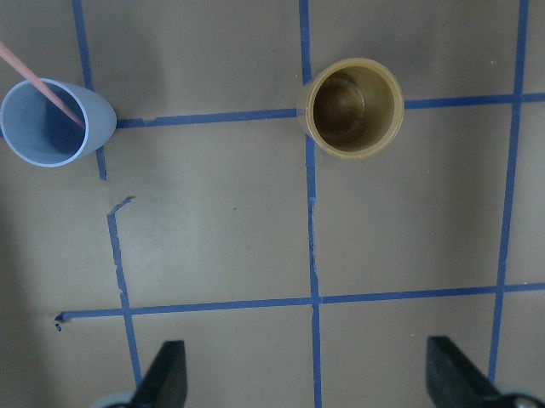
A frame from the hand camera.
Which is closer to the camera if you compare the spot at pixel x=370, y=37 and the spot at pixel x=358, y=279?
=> the spot at pixel x=370, y=37
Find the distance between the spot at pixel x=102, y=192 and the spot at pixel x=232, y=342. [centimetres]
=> 25.0 centimeters
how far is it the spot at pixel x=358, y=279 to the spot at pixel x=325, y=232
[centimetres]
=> 7.6 centimeters
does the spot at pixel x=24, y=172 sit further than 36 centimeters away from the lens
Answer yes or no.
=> yes
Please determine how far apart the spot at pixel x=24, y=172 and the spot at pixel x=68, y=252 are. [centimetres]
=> 10.7 centimeters
